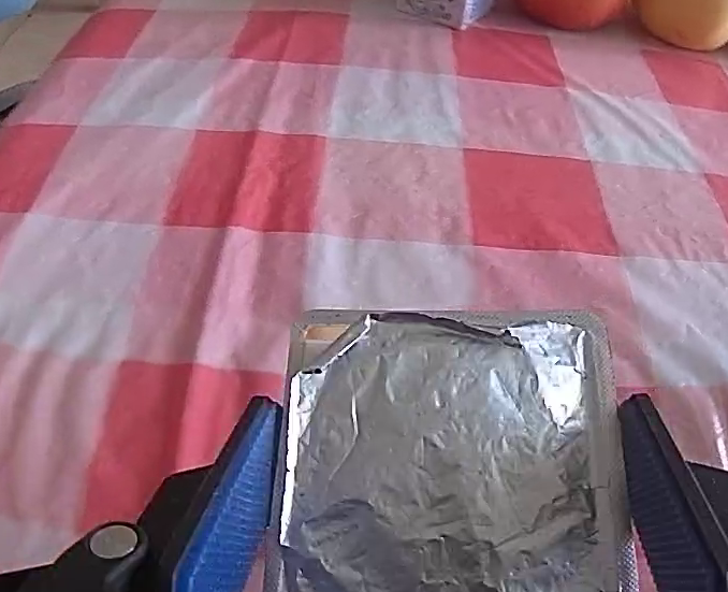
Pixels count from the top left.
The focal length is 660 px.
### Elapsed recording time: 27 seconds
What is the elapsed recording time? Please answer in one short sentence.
The elapsed recording time is 27 seconds.

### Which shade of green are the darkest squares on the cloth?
They are red, not green.

### Which is the far one, the spot at x=432, y=199 or the flat square silver foil packet at x=447, y=478? Reply in plain English.
The spot at x=432, y=199 is the more distant one.

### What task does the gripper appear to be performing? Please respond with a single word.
Grasping

### Report the depth value at the spot at x=359, y=153. Reply in plain English.
About 26 cm from the camera.

### Report the depth value at the red-and-white checked plastic-covered table at x=345, y=132. Reply in plain English.
Around 27 cm.

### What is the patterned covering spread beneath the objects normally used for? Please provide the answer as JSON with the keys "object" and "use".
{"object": "tablecloth", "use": "covering and protecting a table"}

